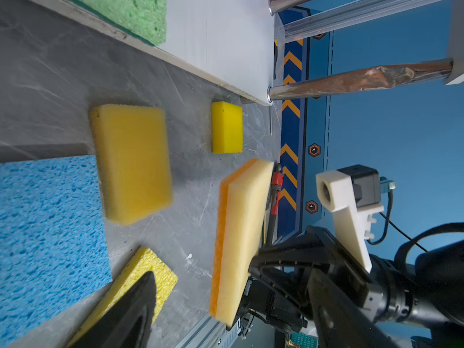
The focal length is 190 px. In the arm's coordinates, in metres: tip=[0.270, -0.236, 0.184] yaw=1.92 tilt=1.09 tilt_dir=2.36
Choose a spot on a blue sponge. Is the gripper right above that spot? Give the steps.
Blue sponge: pixel (32, 203)
Where the gripper would land: (78, 226)
Gap right in the image ≈ -0.026 m
Gap up in the image ≈ 0.024 m
Image right, in the arm's axes = (cos(yaw), sin(yaw)) = (cos(1.92), sin(1.92)) = (-0.342, 0.940)
Image up, in the arm's axes = (-sin(yaw), cos(yaw)) = (-0.940, -0.342)
Move = gap right × image right + gap up × image up = -0.026 × (-0.342, 0.940) + 0.024 × (-0.940, -0.342) = (-0.014, -0.033) m
New position = tip + move = (0.270, -0.236) + (-0.014, -0.033) = (0.256, -0.269) m
Distance to move = √((-0.014)² + (-0.033)²) = 0.036 m
Lined up (within 0.02 m)? 0.036 ≥ 0.02, so no
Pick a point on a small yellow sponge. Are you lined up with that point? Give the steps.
Small yellow sponge: pixel (226, 112)
Where the gripper would land: (78, 226)
Gap right in the image ≈ 0.218 m
Gap up in the image ≈ 0.126 m
Image right, in the arm's axes = (cos(yaw), sin(yaw)) = (cos(1.92), sin(1.92)) = (-0.342, 0.940)
Image up, in the arm's axes = (-sin(yaw), cos(yaw)) = (-0.940, -0.342)
Move = gap right × image right + gap up × image up = 0.218 × (-0.342, 0.940) + 0.126 × (-0.940, -0.342) = (-0.193, 0.162) m
New position = tip + move = (0.270, -0.236) + (-0.193, 0.162) = (0.077, -0.074) m
Distance to move = √((-0.193)² + 0.162²) = 0.252 m
Lined up (within 0.02 m)? 0.252 ≥ 0.02, so no
